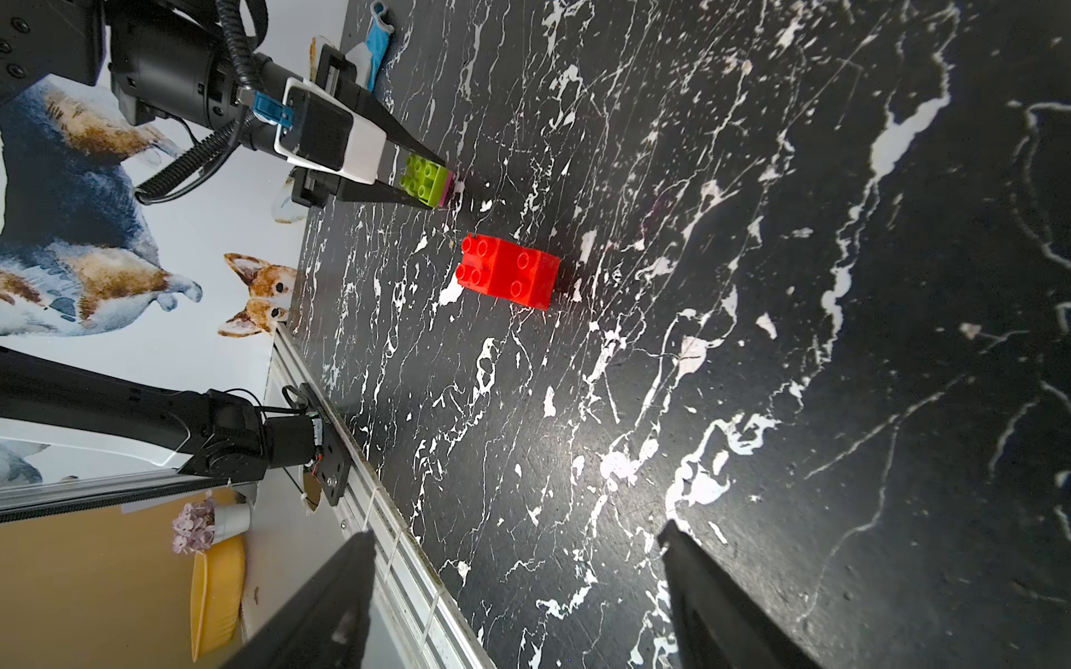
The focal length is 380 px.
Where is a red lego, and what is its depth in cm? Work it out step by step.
Pixel: (503, 270)
Edges: (462, 258), (553, 284)
Size in the image = sqrt((553 - 462)**2 + (284 - 258)**2) = 95 px
Actual size ~ 5.9 cm
Depth = focal length * actual size / size in the image = 380 * 5.9 / 95 = 23.6 cm
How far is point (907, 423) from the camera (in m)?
0.139
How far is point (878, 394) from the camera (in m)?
0.145
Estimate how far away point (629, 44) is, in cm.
23.4
